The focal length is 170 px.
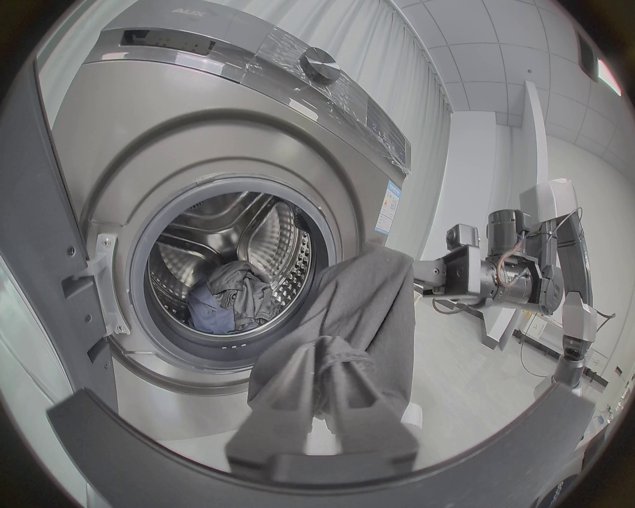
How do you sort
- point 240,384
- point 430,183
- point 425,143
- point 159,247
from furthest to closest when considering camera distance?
point 430,183
point 425,143
point 159,247
point 240,384

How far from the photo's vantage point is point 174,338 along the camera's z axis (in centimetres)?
20.1

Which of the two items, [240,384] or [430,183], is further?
[430,183]

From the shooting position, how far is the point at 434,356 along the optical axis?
85.8cm

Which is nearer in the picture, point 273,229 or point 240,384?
point 240,384

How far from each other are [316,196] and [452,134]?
3.139 meters

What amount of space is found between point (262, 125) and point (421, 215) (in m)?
2.088

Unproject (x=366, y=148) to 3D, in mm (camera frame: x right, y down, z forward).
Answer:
(82, -176, 256)

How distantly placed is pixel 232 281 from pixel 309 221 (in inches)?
9.69

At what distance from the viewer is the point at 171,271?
0.384 meters

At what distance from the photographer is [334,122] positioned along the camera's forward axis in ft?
0.679

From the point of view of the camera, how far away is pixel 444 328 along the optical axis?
128.3 centimetres

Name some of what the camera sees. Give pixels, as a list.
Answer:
- garment (371, 297)

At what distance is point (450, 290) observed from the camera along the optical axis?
14.9cm

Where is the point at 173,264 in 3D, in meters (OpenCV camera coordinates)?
(-0.394, 0.032, 0.386)

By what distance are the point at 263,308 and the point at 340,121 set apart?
15.51 inches

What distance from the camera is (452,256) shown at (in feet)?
0.507

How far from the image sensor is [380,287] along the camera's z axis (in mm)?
148
